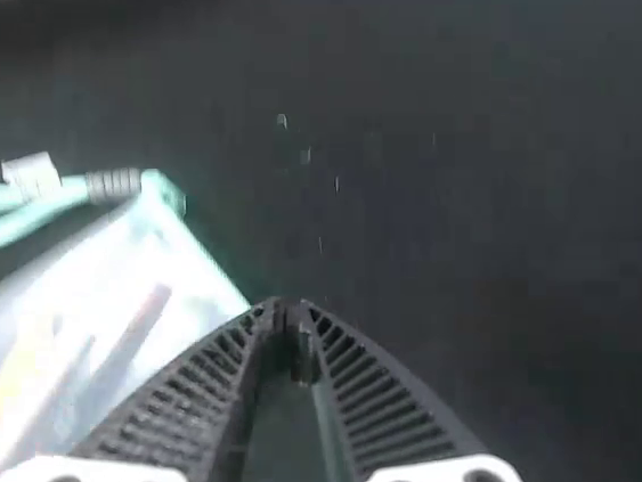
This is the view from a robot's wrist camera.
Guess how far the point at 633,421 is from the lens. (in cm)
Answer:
22.8
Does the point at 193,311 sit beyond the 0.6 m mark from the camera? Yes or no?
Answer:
No
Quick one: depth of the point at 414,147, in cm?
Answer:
30.4
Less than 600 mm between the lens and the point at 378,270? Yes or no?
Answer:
Yes
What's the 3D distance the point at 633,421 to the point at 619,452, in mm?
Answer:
16
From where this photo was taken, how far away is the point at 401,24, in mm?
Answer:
349
